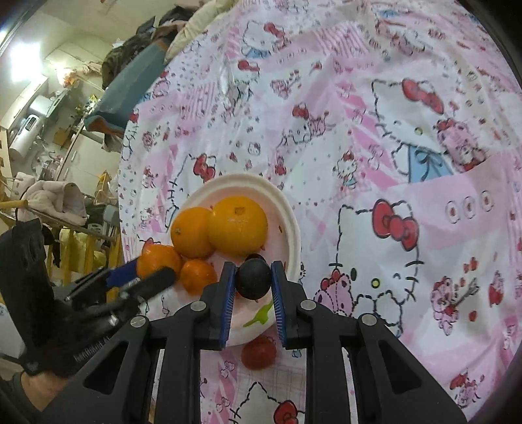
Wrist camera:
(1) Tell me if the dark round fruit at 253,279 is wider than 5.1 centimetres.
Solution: No
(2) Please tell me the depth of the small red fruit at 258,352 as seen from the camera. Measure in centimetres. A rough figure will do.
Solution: 16 centimetres
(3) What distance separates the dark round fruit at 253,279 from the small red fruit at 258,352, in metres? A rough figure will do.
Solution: 0.10 metres
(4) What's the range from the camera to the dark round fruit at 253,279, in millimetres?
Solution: 110 millimetres
